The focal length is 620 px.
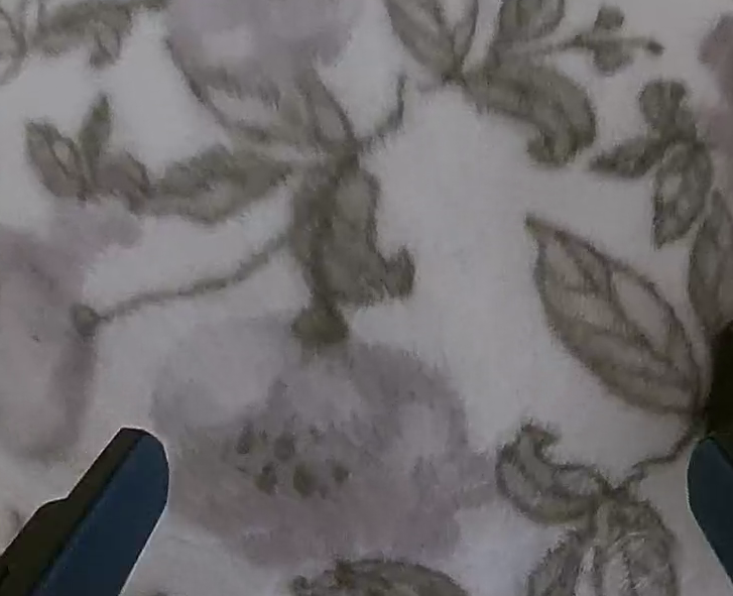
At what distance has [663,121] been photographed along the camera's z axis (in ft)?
0.45

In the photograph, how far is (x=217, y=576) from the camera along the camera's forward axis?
0.432ft

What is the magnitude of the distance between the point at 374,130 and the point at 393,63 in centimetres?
1.9

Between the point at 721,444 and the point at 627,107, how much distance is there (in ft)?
0.28

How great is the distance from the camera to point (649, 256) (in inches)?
5.25

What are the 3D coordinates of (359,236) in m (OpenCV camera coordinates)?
(-0.002, -0.014, 0.140)

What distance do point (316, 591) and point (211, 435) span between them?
0.140 feet

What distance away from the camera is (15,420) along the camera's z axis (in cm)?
14.1

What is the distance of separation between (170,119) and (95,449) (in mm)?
84

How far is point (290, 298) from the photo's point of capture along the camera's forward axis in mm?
139

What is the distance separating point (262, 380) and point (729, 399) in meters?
0.10

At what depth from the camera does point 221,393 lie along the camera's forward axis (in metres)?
0.14

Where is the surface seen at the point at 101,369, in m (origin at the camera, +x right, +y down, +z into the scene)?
(-0.065, 0.018, 0.141)

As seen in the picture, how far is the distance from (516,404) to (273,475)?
0.184 ft

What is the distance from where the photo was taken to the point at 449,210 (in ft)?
0.46

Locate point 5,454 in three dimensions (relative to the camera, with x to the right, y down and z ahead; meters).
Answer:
(-0.096, 0.042, 0.140)

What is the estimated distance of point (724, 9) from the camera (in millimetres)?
140

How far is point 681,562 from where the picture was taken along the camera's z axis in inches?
4.81
